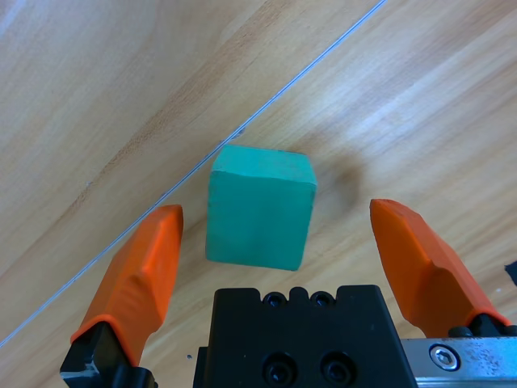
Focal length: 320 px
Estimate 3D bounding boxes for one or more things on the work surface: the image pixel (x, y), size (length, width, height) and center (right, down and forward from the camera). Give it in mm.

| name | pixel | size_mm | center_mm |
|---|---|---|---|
| green cube | [260, 205] | [41, 39, 42] | [1, 3, 144] |

